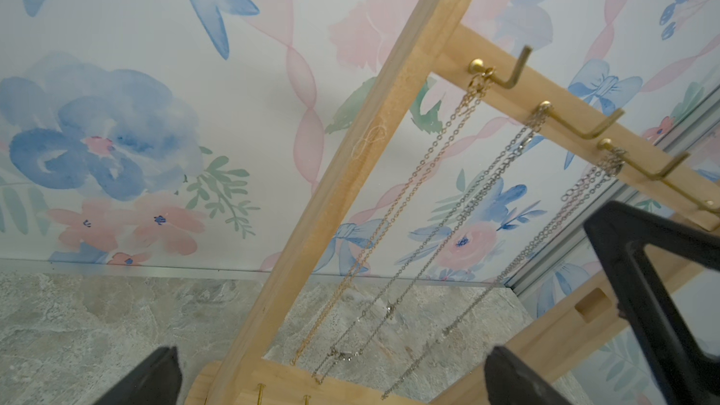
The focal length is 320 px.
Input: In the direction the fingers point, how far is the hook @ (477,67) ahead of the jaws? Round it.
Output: About 8 cm
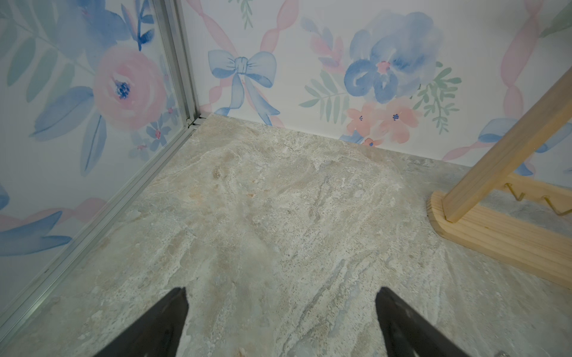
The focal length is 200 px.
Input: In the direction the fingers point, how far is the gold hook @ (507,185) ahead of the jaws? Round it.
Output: About 16 cm
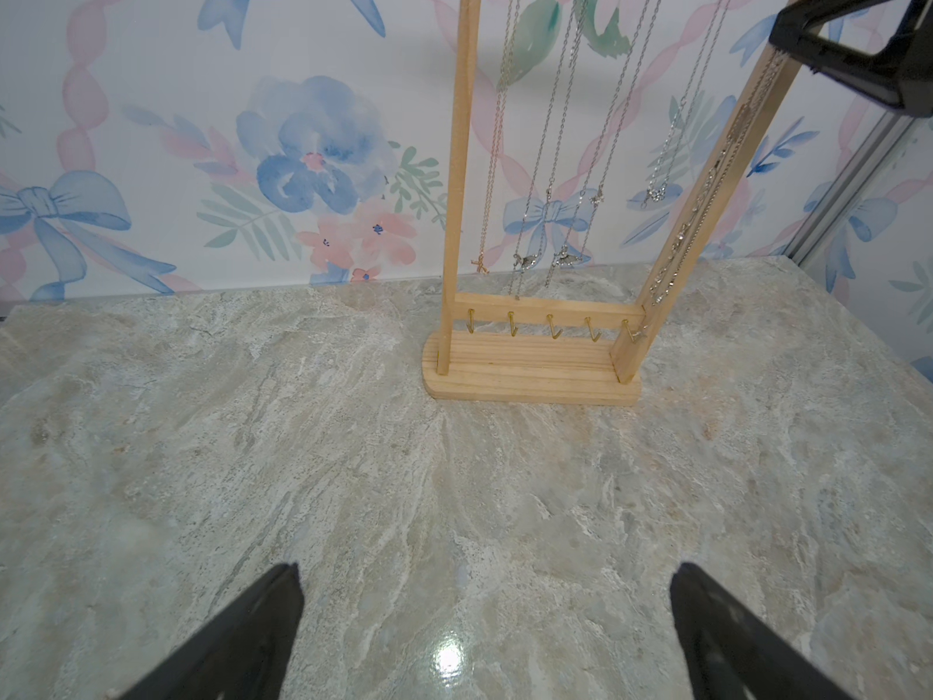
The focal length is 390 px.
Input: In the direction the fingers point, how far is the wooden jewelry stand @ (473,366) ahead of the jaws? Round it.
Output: About 32 cm
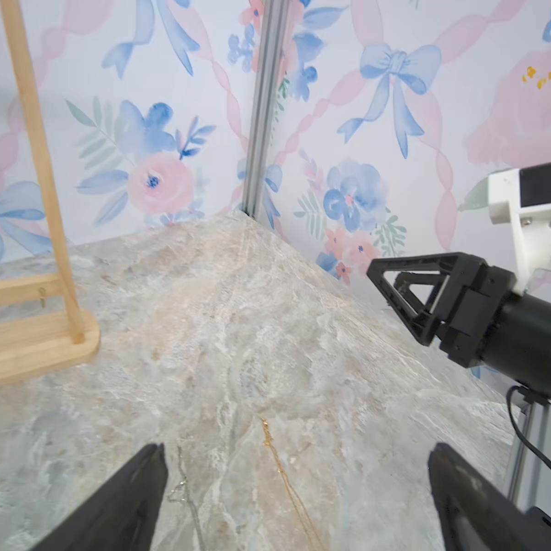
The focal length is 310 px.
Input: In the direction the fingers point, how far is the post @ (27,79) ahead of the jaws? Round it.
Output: About 23 cm
